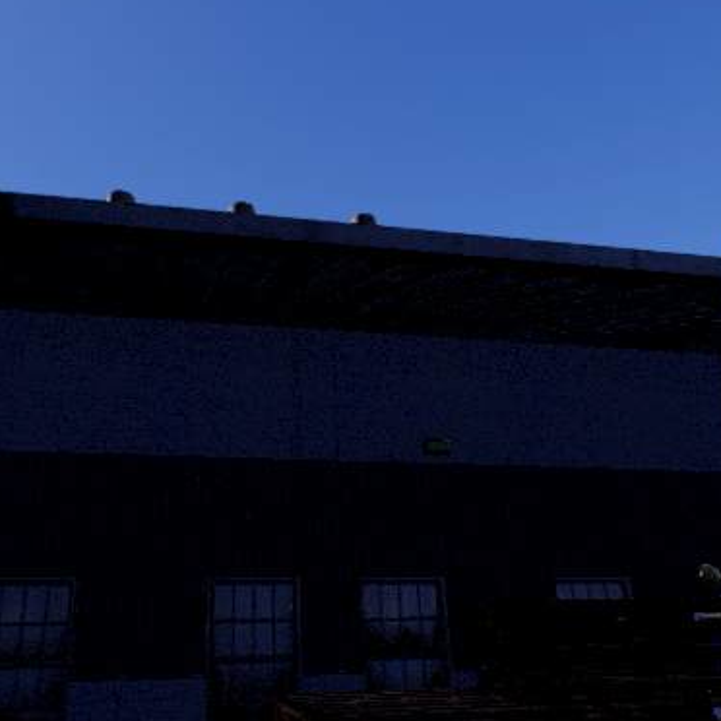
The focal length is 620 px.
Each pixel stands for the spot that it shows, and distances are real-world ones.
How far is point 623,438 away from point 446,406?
3564 millimetres

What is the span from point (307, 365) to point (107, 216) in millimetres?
6959

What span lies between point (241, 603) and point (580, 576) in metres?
5.96

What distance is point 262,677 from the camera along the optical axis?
9.01 m

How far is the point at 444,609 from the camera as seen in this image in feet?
33.6

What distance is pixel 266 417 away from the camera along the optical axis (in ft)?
35.0

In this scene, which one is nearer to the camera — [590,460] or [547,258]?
[547,258]

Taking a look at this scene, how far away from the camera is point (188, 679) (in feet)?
28.1

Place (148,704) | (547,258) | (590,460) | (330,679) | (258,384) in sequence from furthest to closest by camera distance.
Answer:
(590,460)
(258,384)
(330,679)
(148,704)
(547,258)

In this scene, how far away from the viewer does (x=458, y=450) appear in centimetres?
1146

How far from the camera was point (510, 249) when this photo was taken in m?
5.40

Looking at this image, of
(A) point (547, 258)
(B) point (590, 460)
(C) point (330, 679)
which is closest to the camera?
(A) point (547, 258)

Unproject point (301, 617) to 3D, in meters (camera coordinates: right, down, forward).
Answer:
(-0.96, 4.11, 9.38)

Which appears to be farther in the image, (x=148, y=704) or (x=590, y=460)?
(x=590, y=460)

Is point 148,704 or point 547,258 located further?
point 148,704

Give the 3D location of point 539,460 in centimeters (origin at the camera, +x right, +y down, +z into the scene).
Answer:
(322, 192, 1186)

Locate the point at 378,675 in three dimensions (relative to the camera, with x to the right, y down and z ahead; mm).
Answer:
(275, 5105, 9554)

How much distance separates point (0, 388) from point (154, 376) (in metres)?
2.49

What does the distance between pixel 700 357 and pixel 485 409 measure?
16.7 feet

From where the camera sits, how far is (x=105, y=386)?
1004 cm

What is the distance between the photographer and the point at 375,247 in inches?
199

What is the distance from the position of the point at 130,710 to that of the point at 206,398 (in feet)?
16.6

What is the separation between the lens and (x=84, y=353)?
1017 centimetres
